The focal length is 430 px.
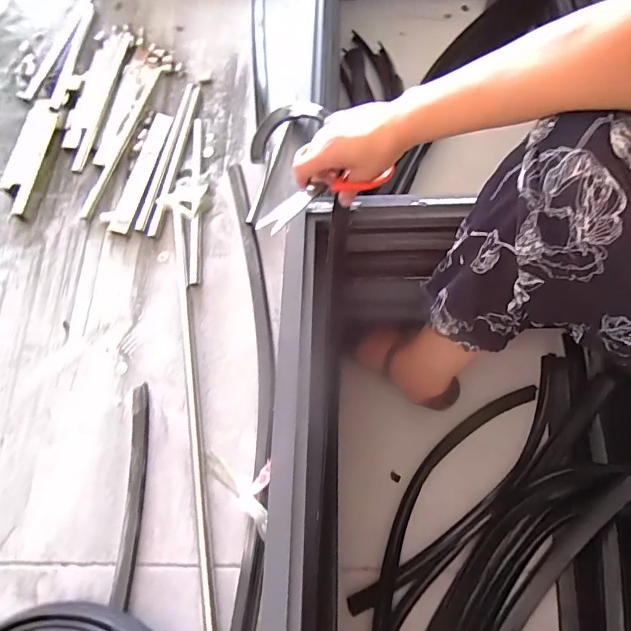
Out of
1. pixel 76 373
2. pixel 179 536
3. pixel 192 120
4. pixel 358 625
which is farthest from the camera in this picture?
pixel 192 120

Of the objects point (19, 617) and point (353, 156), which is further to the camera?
point (19, 617)

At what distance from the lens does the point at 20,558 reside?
0.705m

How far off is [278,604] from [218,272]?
0.608 metres

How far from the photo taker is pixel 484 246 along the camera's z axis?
0.410 meters

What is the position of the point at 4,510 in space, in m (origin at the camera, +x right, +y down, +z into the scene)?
(-0.527, 0.330, 0.737)

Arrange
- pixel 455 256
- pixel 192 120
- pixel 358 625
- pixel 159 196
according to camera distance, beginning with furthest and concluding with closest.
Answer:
1. pixel 192 120
2. pixel 159 196
3. pixel 358 625
4. pixel 455 256

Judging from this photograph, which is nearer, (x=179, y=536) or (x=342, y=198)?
(x=342, y=198)

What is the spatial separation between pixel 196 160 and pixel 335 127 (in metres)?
0.607

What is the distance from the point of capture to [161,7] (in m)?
1.267

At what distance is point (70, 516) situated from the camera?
2.322ft

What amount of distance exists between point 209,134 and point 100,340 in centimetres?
54.4

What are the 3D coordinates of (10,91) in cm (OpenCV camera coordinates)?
(-79.0, -57.8, 114.8)

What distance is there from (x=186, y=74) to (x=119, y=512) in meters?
1.028

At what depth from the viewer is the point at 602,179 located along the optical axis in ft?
1.004

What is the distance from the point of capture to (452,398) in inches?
27.89

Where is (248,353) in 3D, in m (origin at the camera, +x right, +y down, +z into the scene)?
(-0.122, 0.069, 0.790)

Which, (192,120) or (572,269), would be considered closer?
(572,269)

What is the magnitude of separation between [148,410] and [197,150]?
605mm

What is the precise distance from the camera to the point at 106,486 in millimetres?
729

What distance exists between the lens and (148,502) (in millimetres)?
735

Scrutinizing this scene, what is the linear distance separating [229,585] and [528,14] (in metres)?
1.425

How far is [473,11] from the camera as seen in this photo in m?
1.166
